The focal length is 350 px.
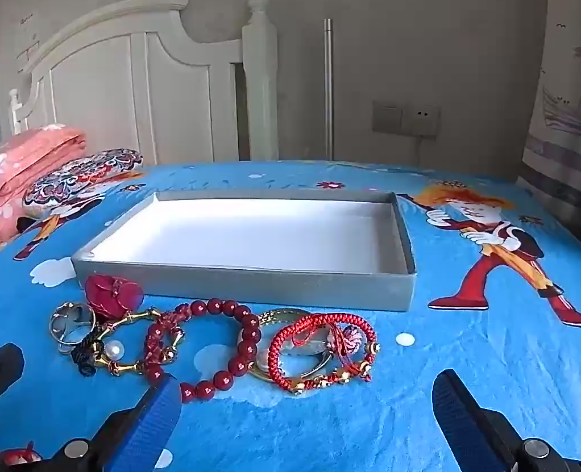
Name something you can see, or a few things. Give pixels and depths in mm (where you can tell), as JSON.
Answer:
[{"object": "red braided bracelet", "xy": [323, 345]}, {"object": "empty grey tray", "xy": [243, 282], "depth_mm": 251}]

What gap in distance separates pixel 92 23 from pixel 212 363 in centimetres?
136.8

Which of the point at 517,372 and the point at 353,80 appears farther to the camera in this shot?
the point at 353,80

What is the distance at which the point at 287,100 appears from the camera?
0.94m

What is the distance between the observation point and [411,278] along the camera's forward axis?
8.98 inches

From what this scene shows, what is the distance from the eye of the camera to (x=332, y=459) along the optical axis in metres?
0.14

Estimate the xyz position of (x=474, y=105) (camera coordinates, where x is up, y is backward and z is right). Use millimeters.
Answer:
(348, -760, 454)

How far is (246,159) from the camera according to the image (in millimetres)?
1017

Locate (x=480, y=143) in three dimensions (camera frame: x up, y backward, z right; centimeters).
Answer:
(25.5, -79.0, 48.2)

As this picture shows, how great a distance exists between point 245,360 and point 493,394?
0.15 m

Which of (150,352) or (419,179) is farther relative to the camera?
(419,179)

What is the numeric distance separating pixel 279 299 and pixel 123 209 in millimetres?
335

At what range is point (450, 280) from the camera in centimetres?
27.7

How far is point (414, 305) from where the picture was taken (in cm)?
25.0

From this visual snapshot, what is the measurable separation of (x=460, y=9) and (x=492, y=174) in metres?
0.45

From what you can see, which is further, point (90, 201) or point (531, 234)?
point (90, 201)

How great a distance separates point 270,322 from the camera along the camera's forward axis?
23.7cm

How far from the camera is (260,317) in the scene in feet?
0.76
